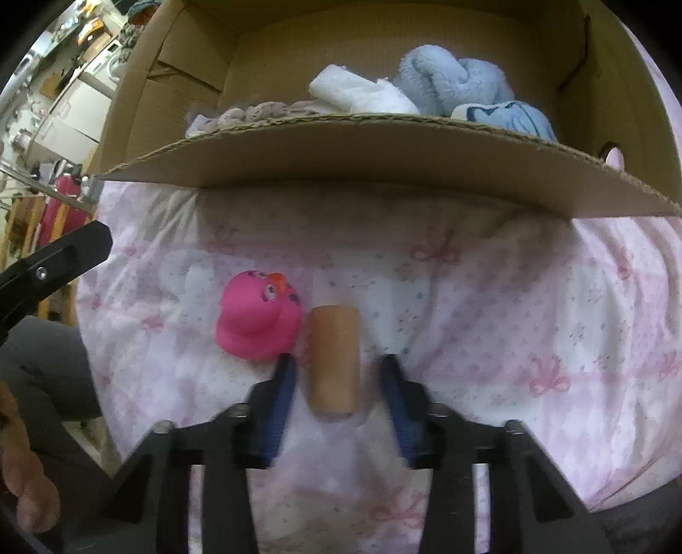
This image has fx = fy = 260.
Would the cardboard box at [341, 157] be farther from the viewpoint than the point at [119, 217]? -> No.
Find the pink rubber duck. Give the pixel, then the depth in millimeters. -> [255, 320], 107 mm
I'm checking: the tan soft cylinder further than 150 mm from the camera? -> No.
